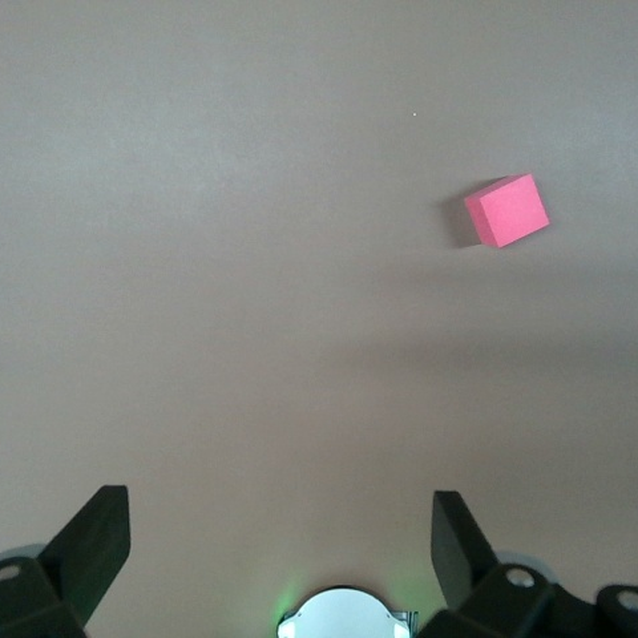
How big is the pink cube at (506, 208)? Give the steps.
True span ≈ 6.7 cm
Opposite edges: (495, 182), (519, 238)
Span in the image = √((519 - 495)² + (238 - 182)²) = 61 px
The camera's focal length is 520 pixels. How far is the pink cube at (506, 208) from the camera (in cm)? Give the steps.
Depth = focal length · true span / span in the image = 520 · 6.7 / 61 = 57.1 cm
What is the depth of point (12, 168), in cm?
60.7
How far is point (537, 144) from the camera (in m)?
0.590
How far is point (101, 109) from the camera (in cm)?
59.0
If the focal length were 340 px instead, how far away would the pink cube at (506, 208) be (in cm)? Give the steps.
Depth = focal length · true span / span in the image = 340 · 6.7 / 61 = 37.3 cm
